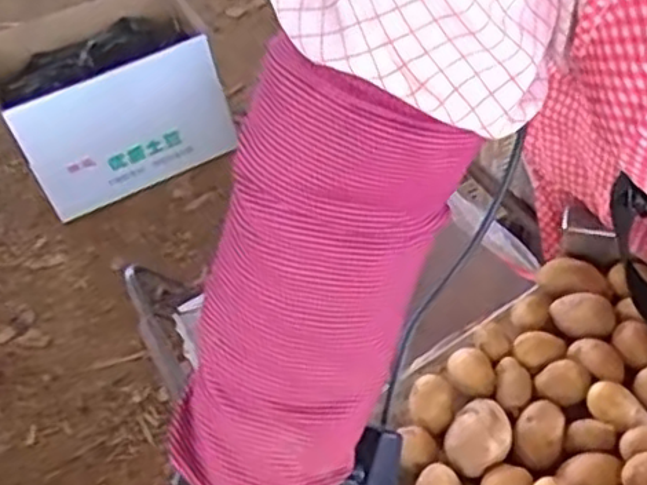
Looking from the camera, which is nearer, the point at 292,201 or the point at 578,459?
the point at 292,201

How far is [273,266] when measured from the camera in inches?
12.72

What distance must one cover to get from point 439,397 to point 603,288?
0.151 meters

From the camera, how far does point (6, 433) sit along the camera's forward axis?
1.290 m

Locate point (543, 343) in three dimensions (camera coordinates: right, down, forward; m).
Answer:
(0.150, 0.069, 0.536)

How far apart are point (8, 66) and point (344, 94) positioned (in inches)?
49.42

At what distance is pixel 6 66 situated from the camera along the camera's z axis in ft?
4.563

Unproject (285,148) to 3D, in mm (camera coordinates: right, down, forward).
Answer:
(-14, -35, 301)

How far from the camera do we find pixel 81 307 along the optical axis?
1.408 metres

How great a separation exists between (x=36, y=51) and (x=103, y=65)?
123mm

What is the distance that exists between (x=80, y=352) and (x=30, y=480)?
0.220 meters

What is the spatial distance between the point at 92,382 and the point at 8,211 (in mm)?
396

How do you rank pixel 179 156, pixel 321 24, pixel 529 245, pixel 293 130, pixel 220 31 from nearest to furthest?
pixel 321 24, pixel 293 130, pixel 529 245, pixel 179 156, pixel 220 31

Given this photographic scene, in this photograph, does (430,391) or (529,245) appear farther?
(529,245)

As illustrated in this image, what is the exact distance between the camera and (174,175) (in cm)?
156.1

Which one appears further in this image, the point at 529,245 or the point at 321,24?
the point at 529,245

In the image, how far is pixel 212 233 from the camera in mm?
1496

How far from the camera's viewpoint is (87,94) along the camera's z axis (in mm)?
1326

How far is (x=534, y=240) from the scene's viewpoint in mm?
648

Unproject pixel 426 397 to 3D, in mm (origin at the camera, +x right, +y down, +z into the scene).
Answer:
(67, 101, 518)

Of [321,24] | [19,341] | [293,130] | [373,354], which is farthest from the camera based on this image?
[19,341]

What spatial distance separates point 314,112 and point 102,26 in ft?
4.169

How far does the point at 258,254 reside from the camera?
0.325 metres
